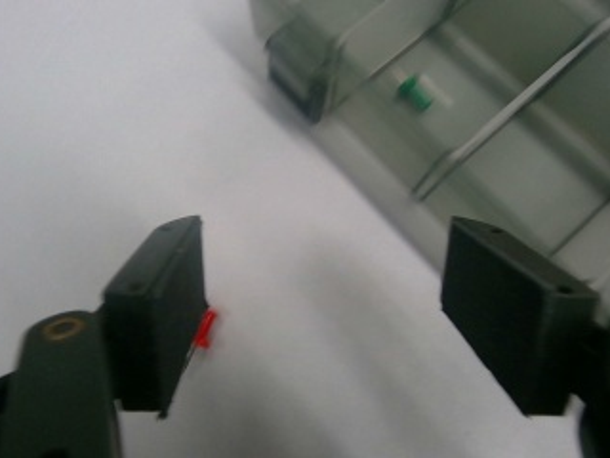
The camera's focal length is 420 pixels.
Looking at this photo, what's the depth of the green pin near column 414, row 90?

16.2 cm

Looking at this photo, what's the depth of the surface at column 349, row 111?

14.5 cm

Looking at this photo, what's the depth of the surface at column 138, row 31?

17.1 cm

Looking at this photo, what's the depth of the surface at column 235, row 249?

15.2 cm

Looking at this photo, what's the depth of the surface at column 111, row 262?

15.0 cm

